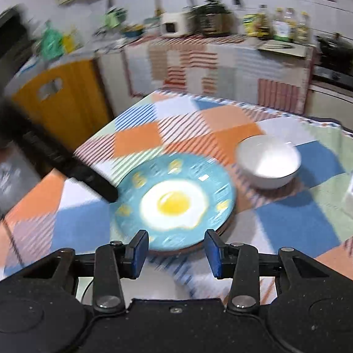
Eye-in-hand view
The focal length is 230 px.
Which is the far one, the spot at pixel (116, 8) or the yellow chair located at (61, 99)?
It's the spot at pixel (116, 8).
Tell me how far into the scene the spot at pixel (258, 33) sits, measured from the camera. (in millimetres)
Somewhere near 1287 mm.
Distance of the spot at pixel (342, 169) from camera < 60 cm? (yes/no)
Yes.
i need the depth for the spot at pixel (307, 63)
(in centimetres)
That's 98.5 cm.
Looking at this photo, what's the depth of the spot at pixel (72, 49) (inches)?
I'd say 82.4 in.
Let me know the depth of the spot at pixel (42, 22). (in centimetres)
Estimated at 171.5 cm.
